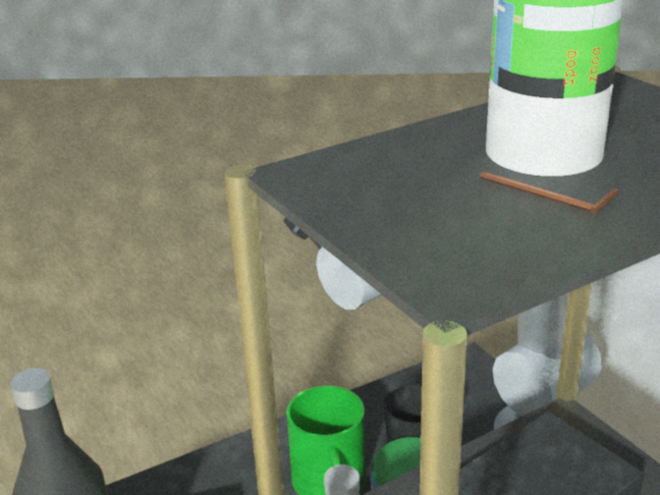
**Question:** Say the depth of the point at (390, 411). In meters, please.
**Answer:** 0.971

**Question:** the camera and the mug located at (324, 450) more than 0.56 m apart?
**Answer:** yes

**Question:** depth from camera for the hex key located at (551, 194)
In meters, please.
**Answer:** 0.416

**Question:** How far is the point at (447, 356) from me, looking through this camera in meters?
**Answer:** 0.325

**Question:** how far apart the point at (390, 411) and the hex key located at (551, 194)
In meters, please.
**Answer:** 0.592

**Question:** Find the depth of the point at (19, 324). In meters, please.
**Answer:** 2.624

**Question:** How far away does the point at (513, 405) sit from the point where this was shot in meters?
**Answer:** 0.976

